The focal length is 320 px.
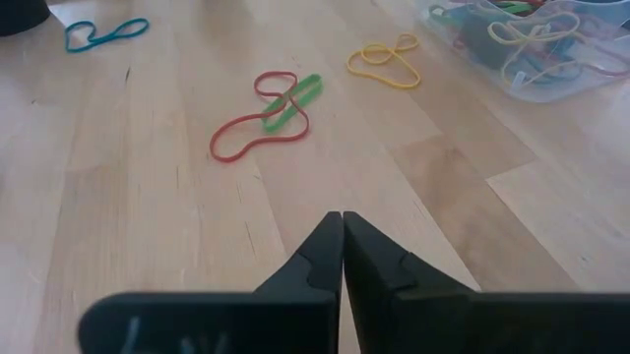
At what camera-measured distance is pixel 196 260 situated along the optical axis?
0.196m

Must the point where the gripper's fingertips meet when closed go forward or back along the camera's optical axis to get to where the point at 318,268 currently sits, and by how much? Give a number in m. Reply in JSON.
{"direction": "back", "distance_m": 0.043}

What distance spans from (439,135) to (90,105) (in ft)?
1.045

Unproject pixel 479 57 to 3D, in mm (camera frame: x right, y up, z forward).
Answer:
(150, 109, 289)

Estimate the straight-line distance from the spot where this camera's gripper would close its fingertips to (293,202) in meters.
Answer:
0.112

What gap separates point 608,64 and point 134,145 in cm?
42.2

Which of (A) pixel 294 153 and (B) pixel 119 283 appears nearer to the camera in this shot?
(B) pixel 119 283

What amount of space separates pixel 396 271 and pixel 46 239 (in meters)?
0.246

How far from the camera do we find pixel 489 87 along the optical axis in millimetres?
282

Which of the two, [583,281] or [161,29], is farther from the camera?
[161,29]

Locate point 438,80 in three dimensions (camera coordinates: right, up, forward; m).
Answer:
(0.114, 0.090, 0.293)

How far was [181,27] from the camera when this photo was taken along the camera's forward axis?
15.50 inches

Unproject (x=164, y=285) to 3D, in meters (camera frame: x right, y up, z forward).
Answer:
(-0.088, -0.063, 0.187)

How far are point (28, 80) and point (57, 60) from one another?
0.040 m

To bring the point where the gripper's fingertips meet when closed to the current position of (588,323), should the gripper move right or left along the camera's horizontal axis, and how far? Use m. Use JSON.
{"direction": "right", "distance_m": 0.019}

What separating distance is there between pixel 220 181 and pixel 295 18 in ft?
0.830

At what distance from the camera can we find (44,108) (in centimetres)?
30.6

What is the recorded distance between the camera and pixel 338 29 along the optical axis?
363 mm

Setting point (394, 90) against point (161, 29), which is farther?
point (161, 29)

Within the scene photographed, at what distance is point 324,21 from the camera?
0.379 metres

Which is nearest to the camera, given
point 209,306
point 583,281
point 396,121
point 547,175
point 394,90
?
point 209,306

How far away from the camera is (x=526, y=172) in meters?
0.221

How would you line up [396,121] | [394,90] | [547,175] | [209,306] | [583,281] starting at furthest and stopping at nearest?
[394,90], [396,121], [547,175], [583,281], [209,306]

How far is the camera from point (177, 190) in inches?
9.10

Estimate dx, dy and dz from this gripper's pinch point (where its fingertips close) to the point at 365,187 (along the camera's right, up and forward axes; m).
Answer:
(0.025, 0.012, 0.113)

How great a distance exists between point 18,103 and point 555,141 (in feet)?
1.580

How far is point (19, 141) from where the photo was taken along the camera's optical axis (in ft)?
0.912
